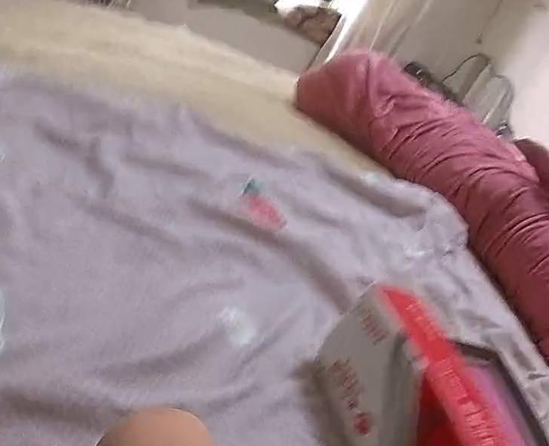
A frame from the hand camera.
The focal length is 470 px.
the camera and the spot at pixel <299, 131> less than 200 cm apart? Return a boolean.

true

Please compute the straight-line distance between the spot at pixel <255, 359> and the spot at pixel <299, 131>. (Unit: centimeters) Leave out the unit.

77.1

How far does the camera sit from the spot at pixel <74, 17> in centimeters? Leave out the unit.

116.3

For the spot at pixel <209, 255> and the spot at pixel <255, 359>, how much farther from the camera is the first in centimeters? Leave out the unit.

7.9

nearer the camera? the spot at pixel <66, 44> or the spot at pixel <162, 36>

spot at pixel <66, 44>

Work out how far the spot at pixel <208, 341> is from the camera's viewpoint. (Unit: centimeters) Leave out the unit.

30.3

